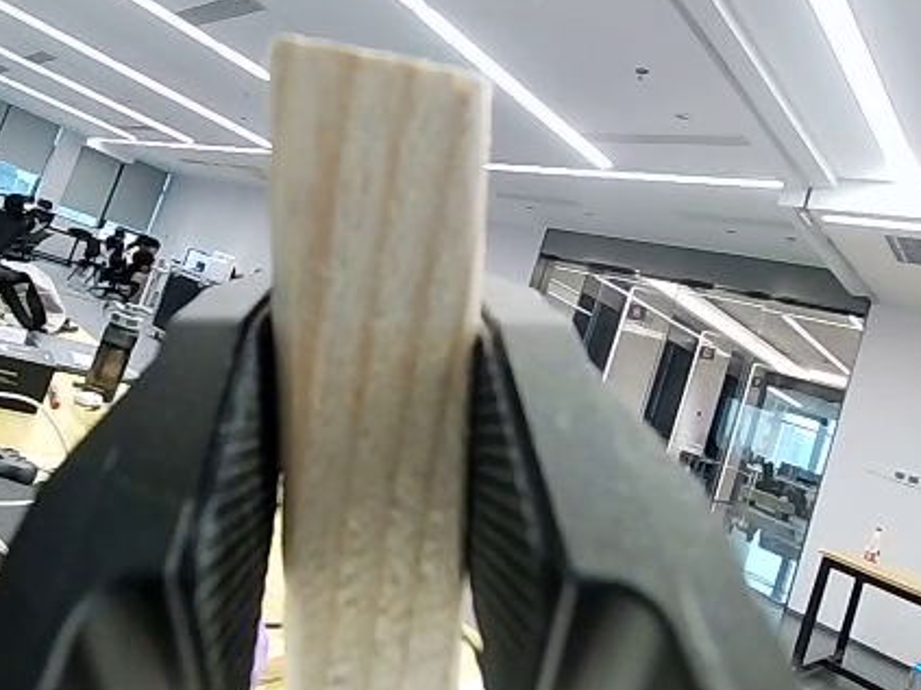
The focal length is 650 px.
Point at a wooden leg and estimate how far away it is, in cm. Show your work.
Pixel: (382, 138)
Opposite edges: (282, 406), (464, 410)
Span in pixels = √((464 - 282)² + (410 - 406)²) = 182 px
True span ≈ 2.2 cm
Depth = focal length × true span / span in pixels = 650 × 2.2 / 182 = 7.9 cm
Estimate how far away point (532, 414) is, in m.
0.063
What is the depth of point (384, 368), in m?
0.077
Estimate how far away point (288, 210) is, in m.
0.074
